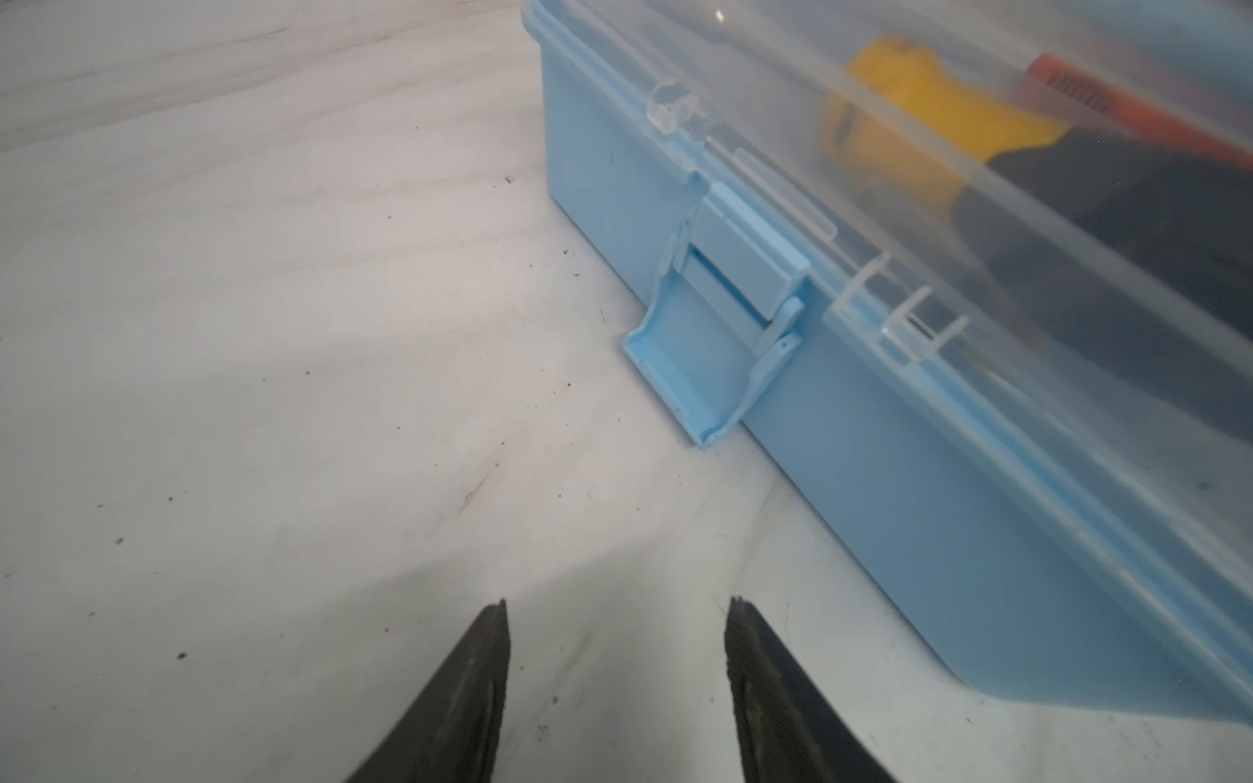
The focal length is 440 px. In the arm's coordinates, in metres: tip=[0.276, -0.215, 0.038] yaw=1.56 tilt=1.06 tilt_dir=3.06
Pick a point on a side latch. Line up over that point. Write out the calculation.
Side latch: at (711, 340)
Going straight down, the gripper lands at: (601, 648)
Gap right in the image: about 0.031 m
Gap up in the image: about 0.077 m
Image right, in the arm's axes = (cos(yaw), sin(yaw)) = (cos(1.56), sin(1.56)) = (0.011, 1.000)
Image up, in the arm's axes = (-sin(yaw), cos(yaw)) = (-1.000, 0.011)
Move = gap right * image right + gap up * image up = 0.031 * (0.011, 1.000) + 0.077 * (-1.000, 0.011) = (-0.077, 0.032) m
New position = tip + move = (0.276, -0.215) + (-0.077, 0.032) = (0.199, -0.183) m
Length of the move = sqrt((-0.077)^2 + 0.032^2) = 0.083 m
Lined up already (within 0.02 m)? 0.083 >= 0.02, so no
